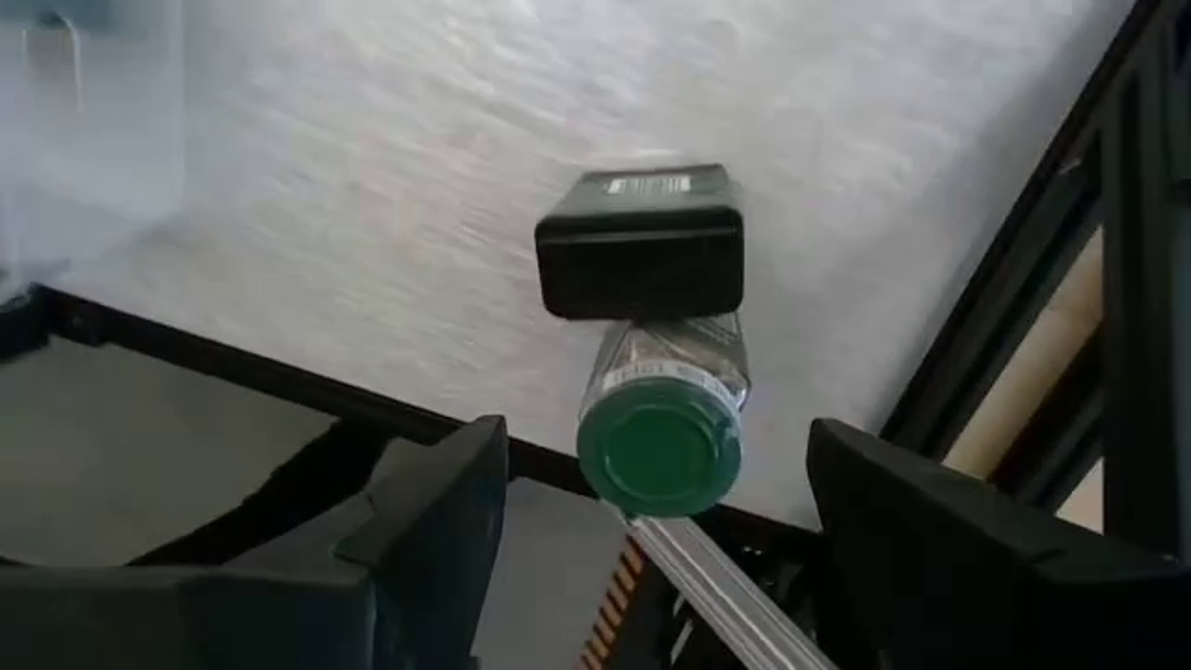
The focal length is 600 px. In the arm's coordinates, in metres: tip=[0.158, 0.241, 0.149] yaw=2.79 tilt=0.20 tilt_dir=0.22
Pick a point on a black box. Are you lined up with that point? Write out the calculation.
Black box: pixel (639, 239)
Going straight down, the gripper lands at: (684, 296)
Gap right in the picture ≈ -0.013 m
Gap up in the picture ≈ 0.015 m
Picture right, in the arm's axes = (cos(yaw), sin(yaw)) = (cos(2.79), sin(2.79)) = (-0.939, 0.344)
Picture up, in the arm's axes = (-sin(yaw), cos(yaw)) = (-0.344, -0.939)
Move = gap right × picture right + gap up × picture up = -0.013 × (-0.939, 0.344) + 0.015 × (-0.344, -0.939) = (0.007, -0.019) m
New position = tip + move = (0.158, 0.241) + (0.007, -0.019) = (0.165, 0.222) m
Length of the move = √(0.007² + (-0.019)²) = 0.02025 m
Lined up (within 0.02 m)? 0.02025 ≥ 0.02, so no
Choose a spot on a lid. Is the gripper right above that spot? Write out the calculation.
Lid: pixel (659, 430)
Going straight down, the gripper lands at: (684, 296)
Gap right in the picture ≈ -0.003 m
Gap up in the picture ≈ -0.027 m
Picture right, in the arm's axes = (cos(yaw), sin(yaw)) = (cos(2.79), sin(2.79)) = (-0.939, 0.344)
Picture up, in the arm's axes = (-sin(yaw), cos(yaw)) = (-0.344, -0.939)
Move = gap right × picture right + gap up × picture up = -0.003 × (-0.939, 0.344) + (-0.027) × (-0.344, -0.939) = (0.012, 0.024) m
New position = tip + move = (0.158, 0.241) + (0.012, 0.024) = (0.170, 0.265) m
Length of the move = √(0.012² + 0.024²) = 0.027 m
Lined up (within 0.02 m)? 0.027 ≥ 0.02, so no
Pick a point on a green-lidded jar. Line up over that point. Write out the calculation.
Green-lidded jar: pixel (667, 389)
Going straight down, the gripper lands at: (684, 296)
Gap right in the picture ≈ -0.002 m
Gap up in the picture ≈ -0.017 m
Picture right, in the arm's axes = (cos(yaw), sin(yaw)) = (cos(2.79), sin(2.79)) = (-0.939, 0.344)
Picture up, in the arm's axes = (-sin(yaw), cos(yaw)) = (-0.344, -0.939)
Move = gap right × picture right + gap up × picture up = -0.002 × (-0.939, 0.344) + (-0.017) × (-0.344, -0.939) = (0.008, 0.015) m
New position = tip + move = (0.158, 0.241) + (0.008, 0.015) = (0.166, 0.256) m
Length of the move = √(0.008² + 0.015²) = 0.017 m
Lined up already (within 0.02 m)? 0.017 < 0.02, so yes
